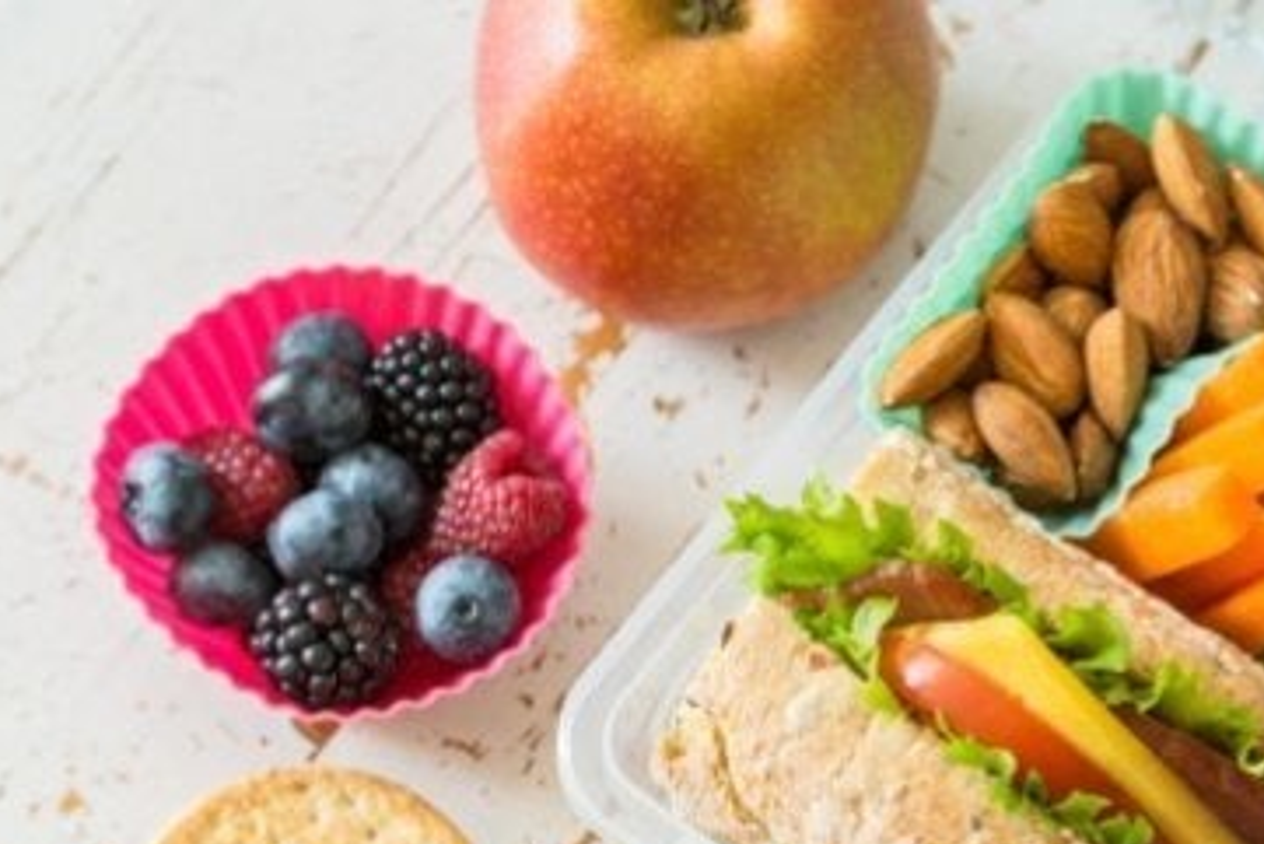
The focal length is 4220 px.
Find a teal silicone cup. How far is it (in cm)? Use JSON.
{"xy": [1062, 155], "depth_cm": 67.9}
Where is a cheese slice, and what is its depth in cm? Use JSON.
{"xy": [1125, 765], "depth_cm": 60.0}
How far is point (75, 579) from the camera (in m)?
0.692
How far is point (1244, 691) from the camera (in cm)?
61.6
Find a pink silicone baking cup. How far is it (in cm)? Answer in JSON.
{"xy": [225, 400], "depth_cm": 69.8}
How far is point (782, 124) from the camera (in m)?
0.650
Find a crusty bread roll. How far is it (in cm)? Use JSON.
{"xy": [947, 828], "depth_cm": 60.5}
